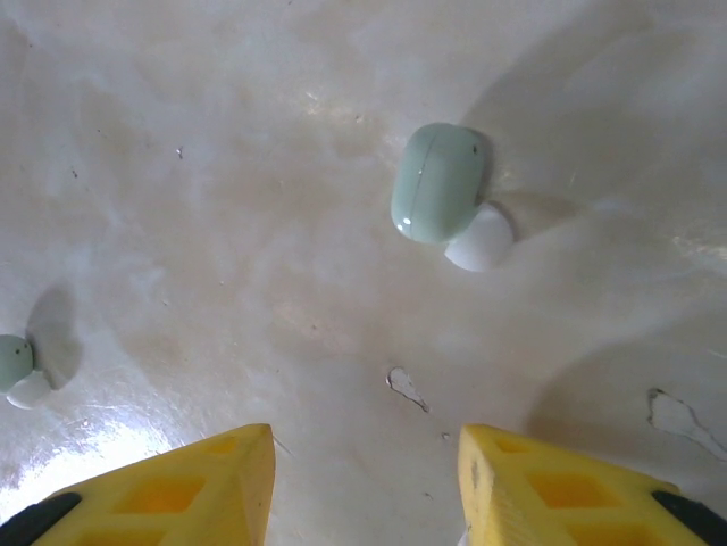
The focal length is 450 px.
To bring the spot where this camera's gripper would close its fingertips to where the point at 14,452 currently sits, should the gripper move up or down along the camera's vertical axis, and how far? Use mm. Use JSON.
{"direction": "down", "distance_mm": 37}

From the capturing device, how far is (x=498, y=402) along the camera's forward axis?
0.307 ft

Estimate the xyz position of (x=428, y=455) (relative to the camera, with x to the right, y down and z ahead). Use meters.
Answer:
(0.015, 0.041, 0.103)

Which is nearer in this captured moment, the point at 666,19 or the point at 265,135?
the point at 666,19

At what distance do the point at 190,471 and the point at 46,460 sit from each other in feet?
0.488

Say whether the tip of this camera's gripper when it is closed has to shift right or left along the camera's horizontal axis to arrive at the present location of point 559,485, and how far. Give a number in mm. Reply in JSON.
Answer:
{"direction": "right", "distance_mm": 31}

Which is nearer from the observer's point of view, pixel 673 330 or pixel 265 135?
pixel 673 330

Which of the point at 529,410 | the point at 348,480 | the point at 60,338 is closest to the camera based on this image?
the point at 529,410

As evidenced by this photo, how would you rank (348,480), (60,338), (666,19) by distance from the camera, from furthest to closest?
(60,338)
(348,480)
(666,19)

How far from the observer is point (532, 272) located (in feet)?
0.279

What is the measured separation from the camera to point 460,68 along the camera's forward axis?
83mm

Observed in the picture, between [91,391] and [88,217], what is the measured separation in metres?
0.061

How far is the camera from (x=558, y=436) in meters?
0.090

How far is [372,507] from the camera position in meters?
0.113

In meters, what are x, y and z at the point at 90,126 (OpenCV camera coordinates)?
(-0.078, -0.043, 0.125)

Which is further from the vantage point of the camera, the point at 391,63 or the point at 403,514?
the point at 403,514

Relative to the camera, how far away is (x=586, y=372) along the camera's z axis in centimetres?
8.5

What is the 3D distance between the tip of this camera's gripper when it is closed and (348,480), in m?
0.027

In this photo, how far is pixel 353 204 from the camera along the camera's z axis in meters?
0.097

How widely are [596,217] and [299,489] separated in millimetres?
100

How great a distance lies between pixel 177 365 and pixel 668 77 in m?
0.133

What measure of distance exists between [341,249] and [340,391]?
0.035m

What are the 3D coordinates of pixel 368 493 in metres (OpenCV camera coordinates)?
(0.001, 0.054, 0.112)

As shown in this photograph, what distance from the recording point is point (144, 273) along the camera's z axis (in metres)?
0.129

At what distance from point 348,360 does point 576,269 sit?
0.054m

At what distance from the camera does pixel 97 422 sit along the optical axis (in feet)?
0.508

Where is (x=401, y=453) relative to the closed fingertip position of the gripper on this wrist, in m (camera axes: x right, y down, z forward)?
(0.008, 0.006, 0.013)
